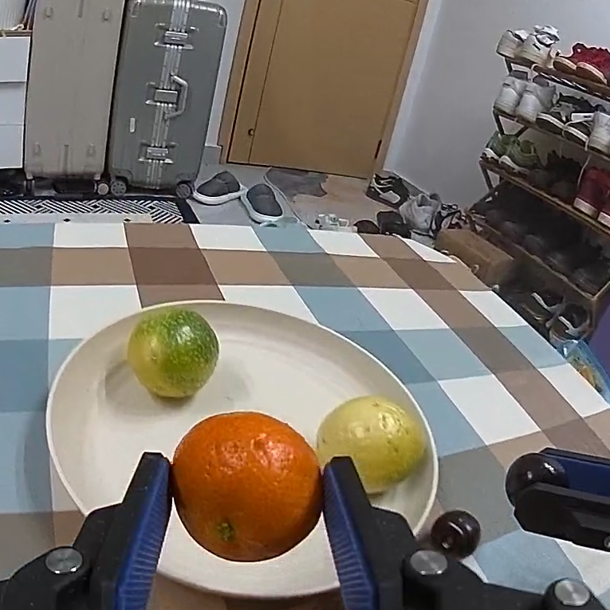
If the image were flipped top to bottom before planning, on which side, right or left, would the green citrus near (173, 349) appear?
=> left
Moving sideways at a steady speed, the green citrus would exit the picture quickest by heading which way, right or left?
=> left
